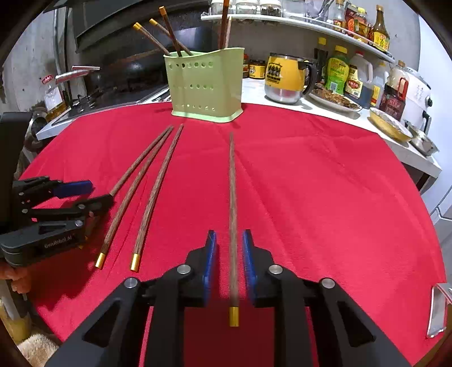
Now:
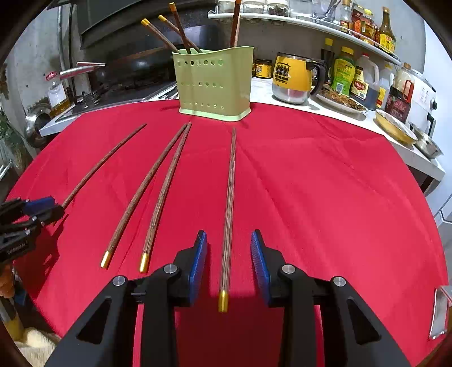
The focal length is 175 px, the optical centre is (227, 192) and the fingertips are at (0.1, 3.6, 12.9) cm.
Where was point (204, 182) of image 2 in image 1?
[194, 183]
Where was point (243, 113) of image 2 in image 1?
[234, 113]
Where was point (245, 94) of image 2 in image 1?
[235, 95]
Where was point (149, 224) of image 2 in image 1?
[140, 224]
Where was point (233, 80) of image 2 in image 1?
[223, 81]
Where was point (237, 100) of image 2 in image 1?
[228, 101]
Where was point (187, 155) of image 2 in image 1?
[178, 157]
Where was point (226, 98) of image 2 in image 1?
[217, 99]
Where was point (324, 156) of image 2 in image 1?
[315, 155]
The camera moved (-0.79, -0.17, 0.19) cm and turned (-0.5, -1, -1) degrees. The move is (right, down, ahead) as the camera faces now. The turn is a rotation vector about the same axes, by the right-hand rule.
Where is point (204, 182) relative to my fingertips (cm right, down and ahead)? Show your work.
Match in image 1: (194, 183)
Lens distortion: small
With the camera's turn undone = (194, 183) rotated by (0.5, 1, 1) degrees = (197, 181)
Shift in x = 197 - 204 = -7 px, too small to triangulate
Estimated depth ≈ 18.9 cm
Right of the camera = (x - centre x) · depth / focal length = (204 - 227) · 18.9 / 175 = -2.5 cm
Down from the camera = (y - centre y) · depth / focal length = (182 - 192) · 18.9 / 175 = -1.1 cm
From the fingertips = (right, down, depth) - fingertips = (-2.5, -1.1, 18.9) - (0.1, 3.6, 12.9) = (-2.6, -4.7, 6.0) cm
Is that point where the fingertips would close? no
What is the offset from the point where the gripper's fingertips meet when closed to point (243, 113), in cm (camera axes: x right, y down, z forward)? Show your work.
Match in image 1: (234, 113)
Lens distortion: small
With the camera's turn undone = (234, 113) rotated by (0.5, 1, 1) degrees = (238, 111)
Shift in x = 238 - 243 = -5 px, too small to triangulate
Estimated depth ≈ 30.1 cm
Right of the camera ≈ 2.9 cm
Down from the camera ≈ -14.9 cm
From the fingertips = (right, down, depth) - fingertips = (2.9, -14.9, 30.1) - (0.1, 3.6, 12.9) = (2.8, -18.5, 17.2) cm
Is that point where the fingertips would close? no
